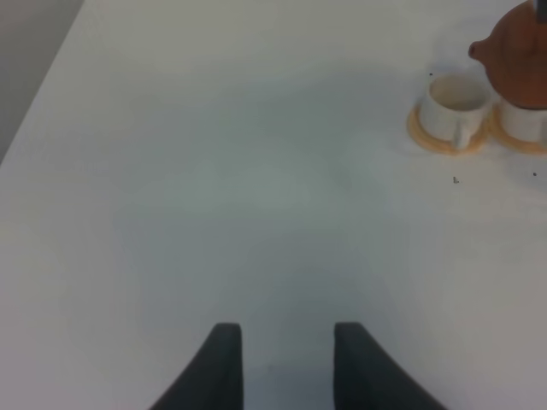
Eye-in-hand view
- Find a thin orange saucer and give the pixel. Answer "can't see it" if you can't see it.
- x=423, y=137
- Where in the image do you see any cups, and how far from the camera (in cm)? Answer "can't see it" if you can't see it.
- x=453, y=106, 41.4 centimetres
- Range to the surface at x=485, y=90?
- 39.8 centimetres
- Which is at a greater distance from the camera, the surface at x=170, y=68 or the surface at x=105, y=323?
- the surface at x=170, y=68
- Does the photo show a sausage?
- nope
